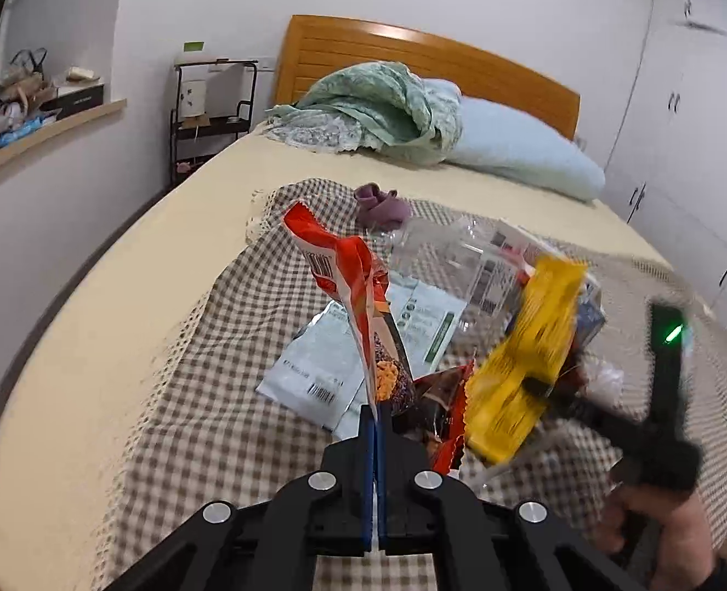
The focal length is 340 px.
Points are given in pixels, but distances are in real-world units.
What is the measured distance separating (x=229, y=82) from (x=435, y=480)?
6.353 ft

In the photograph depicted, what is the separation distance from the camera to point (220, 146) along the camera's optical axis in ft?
5.039

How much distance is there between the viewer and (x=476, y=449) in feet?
0.827

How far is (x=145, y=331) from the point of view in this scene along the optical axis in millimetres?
298

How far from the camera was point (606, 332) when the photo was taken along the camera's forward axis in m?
0.460

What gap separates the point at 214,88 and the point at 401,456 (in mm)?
1907

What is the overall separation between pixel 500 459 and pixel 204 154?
1806mm

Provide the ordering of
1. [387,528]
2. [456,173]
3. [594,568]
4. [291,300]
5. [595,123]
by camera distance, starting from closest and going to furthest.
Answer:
[594,568], [387,528], [291,300], [456,173], [595,123]

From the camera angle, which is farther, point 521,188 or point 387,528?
point 521,188

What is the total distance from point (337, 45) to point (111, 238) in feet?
4.661

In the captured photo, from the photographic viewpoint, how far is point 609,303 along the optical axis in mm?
554

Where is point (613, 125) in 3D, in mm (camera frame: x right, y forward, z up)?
(1729, 1679, 1267)

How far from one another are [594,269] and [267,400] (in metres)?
0.770

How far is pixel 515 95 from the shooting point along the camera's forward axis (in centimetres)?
157.7

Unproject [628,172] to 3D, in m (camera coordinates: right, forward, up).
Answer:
(1.758, 1.648, 0.889)

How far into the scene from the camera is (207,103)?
1.423 meters

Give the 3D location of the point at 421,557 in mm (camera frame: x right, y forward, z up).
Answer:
(39, 177, -177)

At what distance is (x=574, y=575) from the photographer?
0.139 feet

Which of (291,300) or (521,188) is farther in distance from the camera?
(521,188)

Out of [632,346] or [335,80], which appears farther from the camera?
[335,80]

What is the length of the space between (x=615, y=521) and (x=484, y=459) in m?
0.128

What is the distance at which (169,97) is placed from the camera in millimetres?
1268

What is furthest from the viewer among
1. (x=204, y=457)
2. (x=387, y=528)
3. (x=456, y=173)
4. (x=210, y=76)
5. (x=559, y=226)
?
(x=210, y=76)
